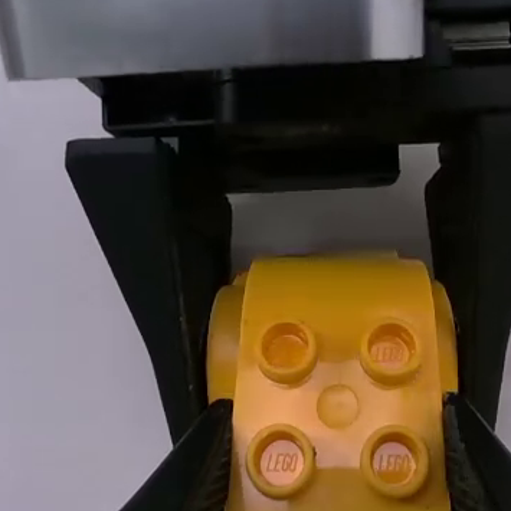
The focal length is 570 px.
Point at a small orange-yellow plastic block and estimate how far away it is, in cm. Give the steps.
Location: (333, 351)
Edges: (233, 408), (441, 408)
Size in pixels = 441 − 233 = 208 px
Actual size ≈ 3.1 cm
Distance from the camera = focal length × actual size / size in pixels = 570 × 3.1 / 208 = 8.5 cm
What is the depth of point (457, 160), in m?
0.11
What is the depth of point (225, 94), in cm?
10.6
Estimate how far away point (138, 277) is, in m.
0.11
